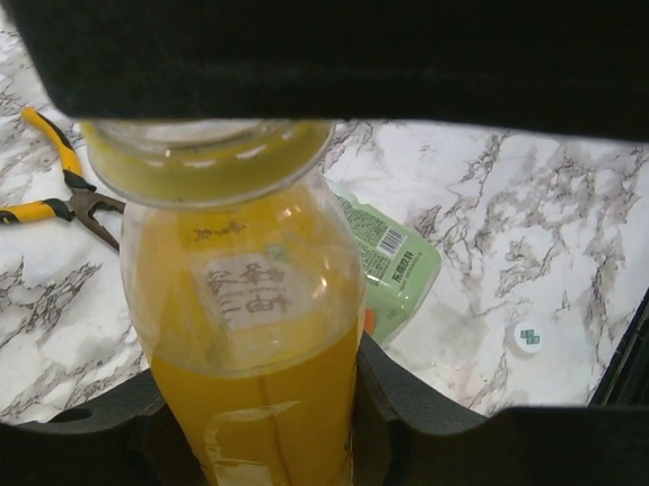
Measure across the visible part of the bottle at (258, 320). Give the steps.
Actual size ≈ 4.2 cm
Edge pixels: (142, 345), (363, 298)
Size in the image = √((363 − 142)² + (345 − 298)²) = 226 px
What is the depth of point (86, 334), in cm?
32.8
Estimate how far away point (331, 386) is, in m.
0.086
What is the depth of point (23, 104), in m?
0.391
